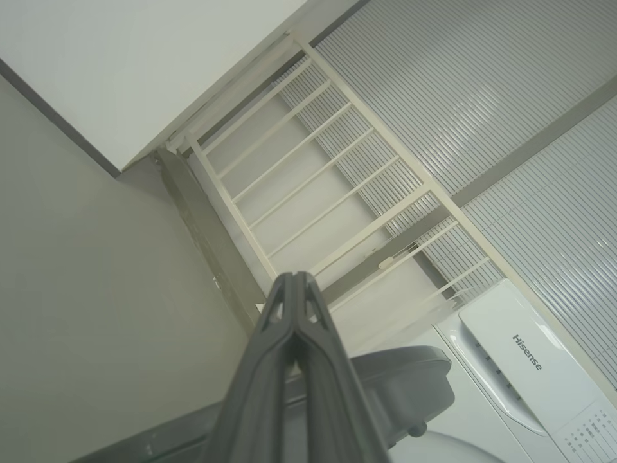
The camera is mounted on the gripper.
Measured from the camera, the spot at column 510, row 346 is 18.0 inches away.
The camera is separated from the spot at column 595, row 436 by 15.9 inches.
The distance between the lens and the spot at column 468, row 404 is 17.4 inches.
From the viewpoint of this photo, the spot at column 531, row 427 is 16.7 inches away.
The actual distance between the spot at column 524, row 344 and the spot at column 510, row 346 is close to 0.8 inches.
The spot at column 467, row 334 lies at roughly 18.8 inches from the camera.
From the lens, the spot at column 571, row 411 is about 16.5 inches away.
